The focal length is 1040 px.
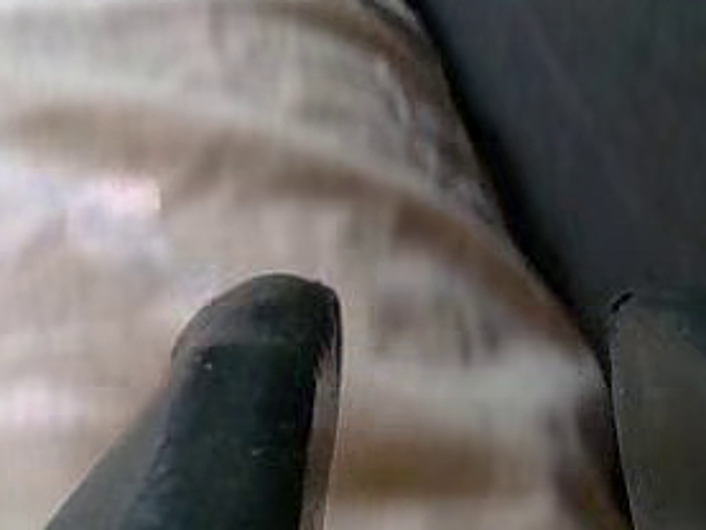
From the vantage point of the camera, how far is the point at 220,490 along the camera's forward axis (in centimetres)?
6.2

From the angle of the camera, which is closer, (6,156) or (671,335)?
(671,335)

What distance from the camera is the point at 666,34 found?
0.24m

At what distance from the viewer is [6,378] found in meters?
0.19

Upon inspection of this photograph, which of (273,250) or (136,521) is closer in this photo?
(136,521)

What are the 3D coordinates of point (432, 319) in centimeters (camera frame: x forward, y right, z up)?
(22.2, 1.7, -1.2)

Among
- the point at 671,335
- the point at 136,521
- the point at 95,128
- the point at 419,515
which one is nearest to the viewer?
the point at 136,521

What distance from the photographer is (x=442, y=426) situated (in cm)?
20.2

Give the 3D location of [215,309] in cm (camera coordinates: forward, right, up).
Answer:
(8.7, -1.1, -0.4)

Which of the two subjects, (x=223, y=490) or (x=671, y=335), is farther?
(x=671, y=335)

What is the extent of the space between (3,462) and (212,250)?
0.06m

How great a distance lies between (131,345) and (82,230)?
3.2 cm

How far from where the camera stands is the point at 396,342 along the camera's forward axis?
8.45 inches

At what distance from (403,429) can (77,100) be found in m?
0.11

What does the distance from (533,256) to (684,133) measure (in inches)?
3.18

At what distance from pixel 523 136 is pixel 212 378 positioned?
0.25 meters

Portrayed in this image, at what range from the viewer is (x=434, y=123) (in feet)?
0.91

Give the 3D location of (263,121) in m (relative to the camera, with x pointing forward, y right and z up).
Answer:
(0.252, -0.022, 0.035)

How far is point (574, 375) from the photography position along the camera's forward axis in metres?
0.23

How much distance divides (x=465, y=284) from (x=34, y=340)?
9.4 cm

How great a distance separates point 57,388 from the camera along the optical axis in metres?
0.19

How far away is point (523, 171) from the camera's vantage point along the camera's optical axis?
0.31 metres

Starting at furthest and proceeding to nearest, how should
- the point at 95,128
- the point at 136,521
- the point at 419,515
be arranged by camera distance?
the point at 95,128 → the point at 419,515 → the point at 136,521
